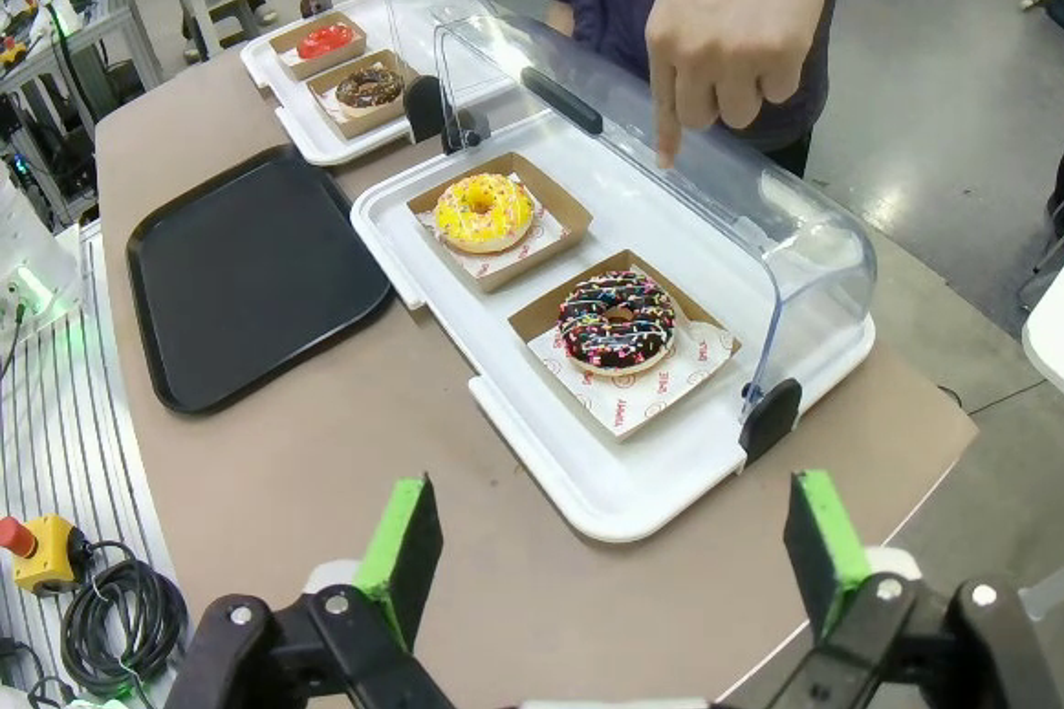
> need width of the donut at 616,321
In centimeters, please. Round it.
Roughly 9 cm
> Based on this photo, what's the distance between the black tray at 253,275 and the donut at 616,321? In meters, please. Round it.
Roughly 0.39 m
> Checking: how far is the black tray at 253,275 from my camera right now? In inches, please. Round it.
Roughly 25 in
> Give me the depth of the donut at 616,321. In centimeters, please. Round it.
Roughly 52 cm
